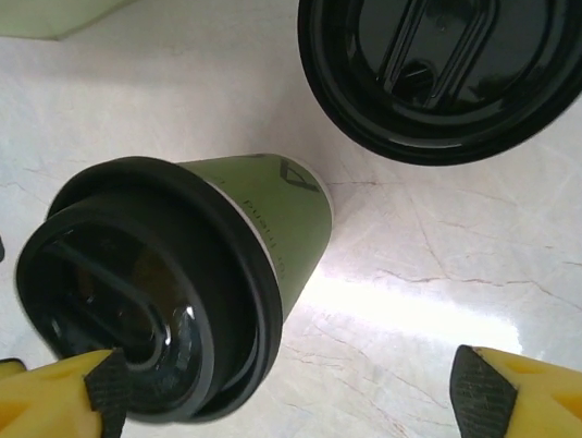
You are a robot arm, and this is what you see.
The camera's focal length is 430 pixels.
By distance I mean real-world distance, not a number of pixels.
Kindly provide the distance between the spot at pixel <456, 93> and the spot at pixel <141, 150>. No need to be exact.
Around 18 cm, point to point.

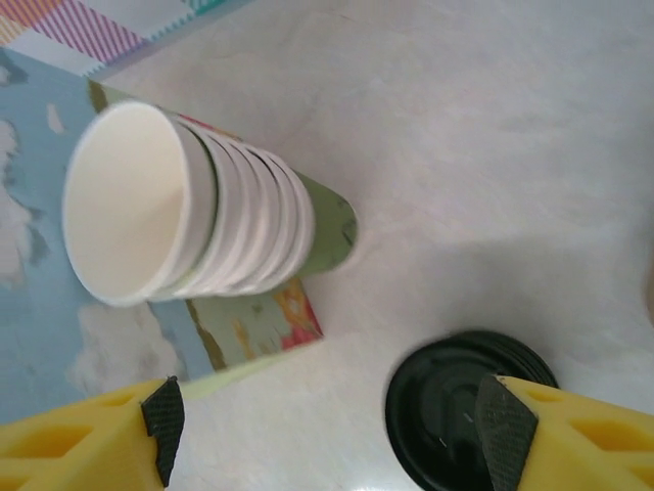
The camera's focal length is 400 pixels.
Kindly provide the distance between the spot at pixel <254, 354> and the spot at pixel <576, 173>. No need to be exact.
Around 24 cm, point to point.

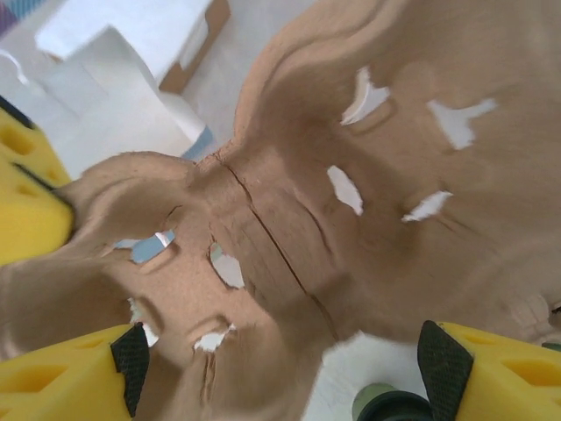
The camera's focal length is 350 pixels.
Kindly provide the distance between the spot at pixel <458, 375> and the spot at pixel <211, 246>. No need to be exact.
Around 11 cm, point to point.

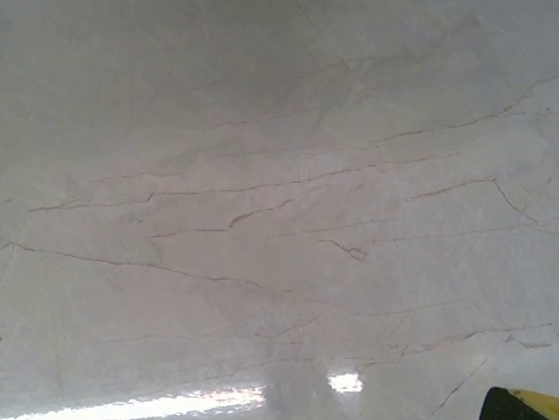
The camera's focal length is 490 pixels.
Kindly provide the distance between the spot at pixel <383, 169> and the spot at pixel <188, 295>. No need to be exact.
Around 10 cm, point to point.

